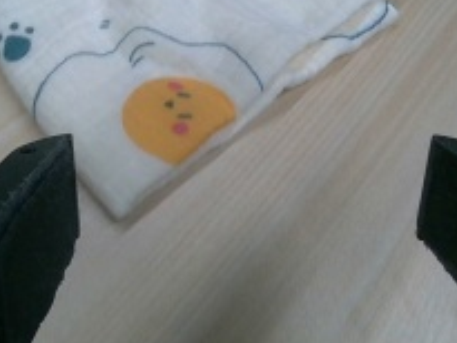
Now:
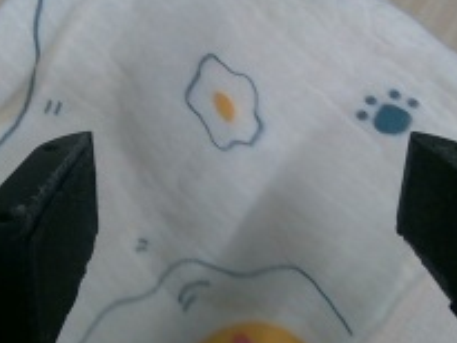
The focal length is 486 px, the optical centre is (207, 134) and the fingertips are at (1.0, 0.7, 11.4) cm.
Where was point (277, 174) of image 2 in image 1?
out of view
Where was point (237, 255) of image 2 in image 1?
[179, 30]
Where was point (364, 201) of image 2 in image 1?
[281, 15]
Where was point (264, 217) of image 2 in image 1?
[203, 15]
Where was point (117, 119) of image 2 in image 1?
out of view
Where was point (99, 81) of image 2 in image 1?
out of view
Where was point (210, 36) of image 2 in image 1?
out of view
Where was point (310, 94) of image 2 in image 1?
out of view
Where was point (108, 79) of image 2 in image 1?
out of view
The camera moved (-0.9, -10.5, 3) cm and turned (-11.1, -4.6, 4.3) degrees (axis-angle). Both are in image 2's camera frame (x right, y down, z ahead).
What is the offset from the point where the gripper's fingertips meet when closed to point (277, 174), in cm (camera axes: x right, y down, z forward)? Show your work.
Match in image 1: out of view, so can't triangulate
Depth by eye ~ 14.7 cm
Right of the camera = (x - centre x) * depth / focal length = (277 - 207) * 14.7 / 486 = 2.1 cm
Down from the camera = (y - centre y) * depth / focal length = (174 - 134) * 14.7 / 486 = 1.2 cm
Offset = (right, down, depth) - fingertips = (2.1, 1.2, 14.7) - (1.0, 0.7, 11.4) = (1.1, 0.5, 3.3) cm
Would closing now pinch that exact spot? no
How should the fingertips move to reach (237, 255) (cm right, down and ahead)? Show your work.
Match in image 1: (179, 30)
Lens distortion: small
Corrected for the turn = (179, 30) rotated by (11.1, 4.6, -4.3) degrees = (206, -73)
Parallax in y = -73 - 255 = -328 px
Pixels from centre = -73 - 134 = -207 px
Depth = (focal length * move down - pixels from centre * move ahead) / parallax = (486 * (-10.5) - (-207) * 3) / (-328) = (-5103 - (-621)) / (-328) = -4482 / (-328) = 13.7 cm
Right of the camera = (x - centre x) * depth / focal length = (237 - 207) * 13.7 / 486 = 0.8 cm
Down from the camera = (y - centre y) * depth / focal length = (255 - 134) * 13.7 / 486 = 3.4 cm
Offset = (right, down, depth) - fingertips = (0.8, 3.4, 13.7) - (1.0, 0.7, 11.4) = (-0.2, 2.7, 2.3) cm
Would closing now pinch that exact spot? no
